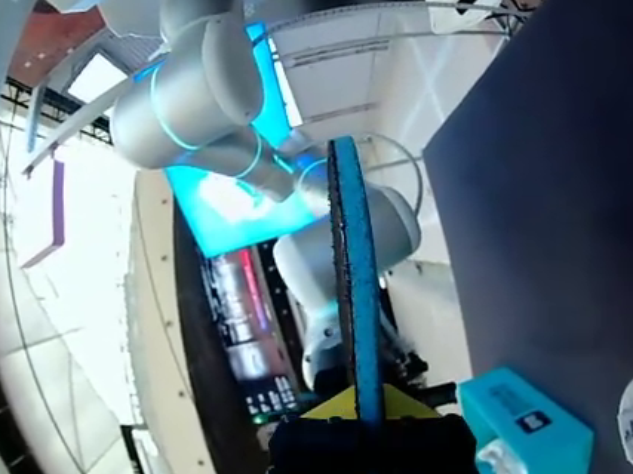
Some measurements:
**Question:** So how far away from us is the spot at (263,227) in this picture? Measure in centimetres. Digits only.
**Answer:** 159

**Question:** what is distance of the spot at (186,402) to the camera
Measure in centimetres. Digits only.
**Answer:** 486

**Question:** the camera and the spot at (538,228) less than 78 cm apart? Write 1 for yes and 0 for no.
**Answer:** 1

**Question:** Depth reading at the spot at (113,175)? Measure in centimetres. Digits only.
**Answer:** 489

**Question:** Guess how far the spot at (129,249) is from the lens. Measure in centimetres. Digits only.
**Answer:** 523

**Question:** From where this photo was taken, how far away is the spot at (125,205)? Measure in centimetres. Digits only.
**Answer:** 513

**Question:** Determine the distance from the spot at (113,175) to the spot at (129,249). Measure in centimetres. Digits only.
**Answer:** 141

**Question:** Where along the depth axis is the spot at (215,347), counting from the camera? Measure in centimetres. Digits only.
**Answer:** 629

